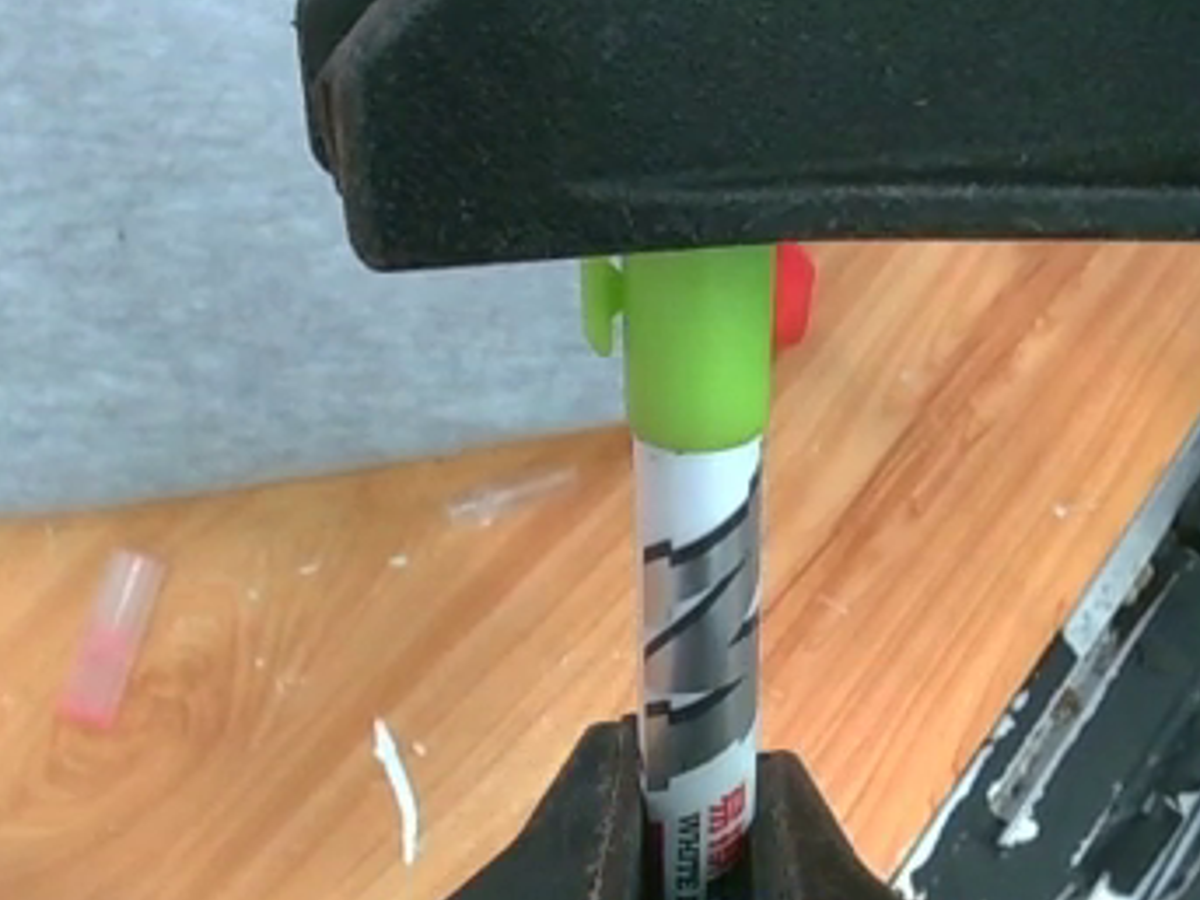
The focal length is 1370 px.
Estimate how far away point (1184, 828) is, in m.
0.379
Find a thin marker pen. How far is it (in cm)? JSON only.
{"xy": [694, 565], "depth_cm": 10.6}
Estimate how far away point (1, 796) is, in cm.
29.2
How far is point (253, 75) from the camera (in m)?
0.308
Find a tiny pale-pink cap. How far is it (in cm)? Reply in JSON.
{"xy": [103, 635], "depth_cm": 30.1}
